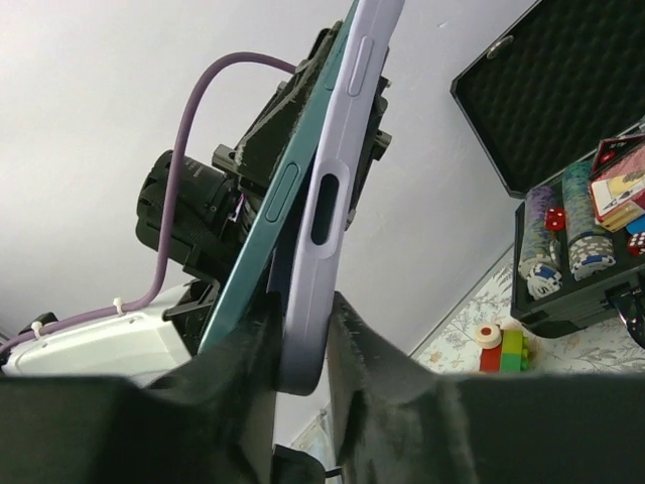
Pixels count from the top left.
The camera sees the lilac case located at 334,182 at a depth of 11.5 centimetres.
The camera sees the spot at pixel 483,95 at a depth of 63.1 centimetres.
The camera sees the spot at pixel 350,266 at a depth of 72.3 centimetres.
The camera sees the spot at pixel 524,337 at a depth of 46.7 centimetres.
